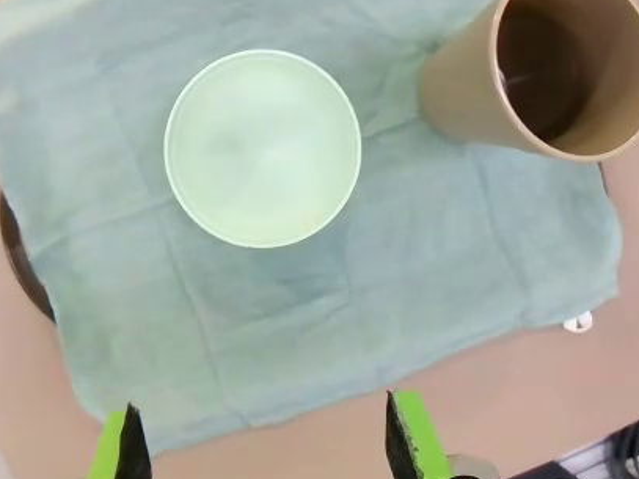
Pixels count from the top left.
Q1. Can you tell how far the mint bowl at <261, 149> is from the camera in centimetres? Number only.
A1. 35.5

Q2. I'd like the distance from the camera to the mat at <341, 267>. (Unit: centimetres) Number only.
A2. 38.6

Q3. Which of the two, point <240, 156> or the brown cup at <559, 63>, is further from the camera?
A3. point <240, 156>

